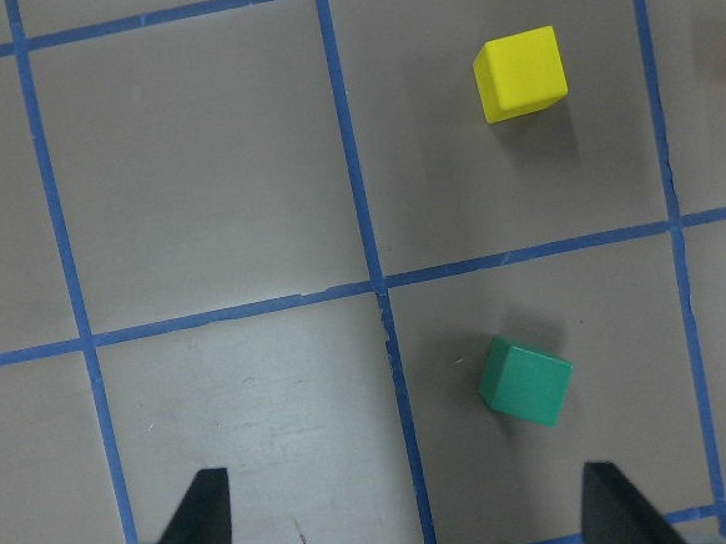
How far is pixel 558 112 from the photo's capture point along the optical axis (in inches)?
17.95

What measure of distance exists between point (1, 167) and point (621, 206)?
49.1cm

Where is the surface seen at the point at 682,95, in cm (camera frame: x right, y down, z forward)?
(25.2, -13.9, 45.7)

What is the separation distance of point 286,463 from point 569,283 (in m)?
0.27

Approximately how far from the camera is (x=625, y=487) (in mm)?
130

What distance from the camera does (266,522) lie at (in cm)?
47.2

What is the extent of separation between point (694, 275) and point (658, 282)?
30 mm

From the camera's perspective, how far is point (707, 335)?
1.537 ft

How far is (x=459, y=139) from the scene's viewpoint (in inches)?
17.95

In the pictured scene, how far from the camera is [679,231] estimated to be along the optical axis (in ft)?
1.52

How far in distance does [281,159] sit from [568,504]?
36.4 cm

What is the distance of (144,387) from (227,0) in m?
0.31

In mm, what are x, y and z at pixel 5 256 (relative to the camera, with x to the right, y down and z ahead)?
(-284, -12, 455)

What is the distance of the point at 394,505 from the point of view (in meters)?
0.47

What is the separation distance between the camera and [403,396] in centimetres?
46.7

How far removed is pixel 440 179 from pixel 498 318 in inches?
4.75

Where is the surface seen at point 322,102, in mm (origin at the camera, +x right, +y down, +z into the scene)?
(-32, -132, 452)

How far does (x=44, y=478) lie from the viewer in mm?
467
